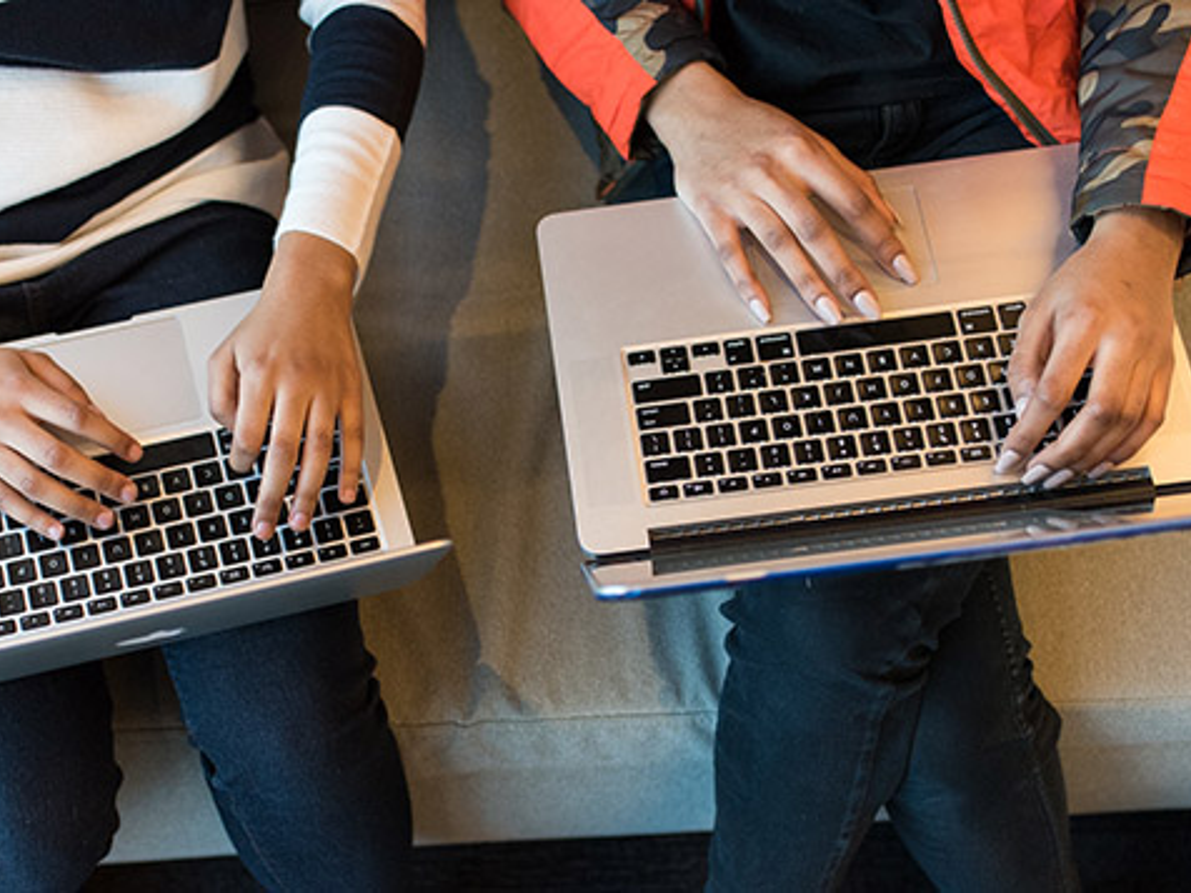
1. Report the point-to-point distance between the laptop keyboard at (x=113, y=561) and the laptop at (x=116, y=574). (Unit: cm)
0.8 cm
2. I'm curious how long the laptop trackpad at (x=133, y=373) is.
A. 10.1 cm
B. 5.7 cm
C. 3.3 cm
A.
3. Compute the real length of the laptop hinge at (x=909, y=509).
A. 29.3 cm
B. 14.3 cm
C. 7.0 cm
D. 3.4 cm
A.
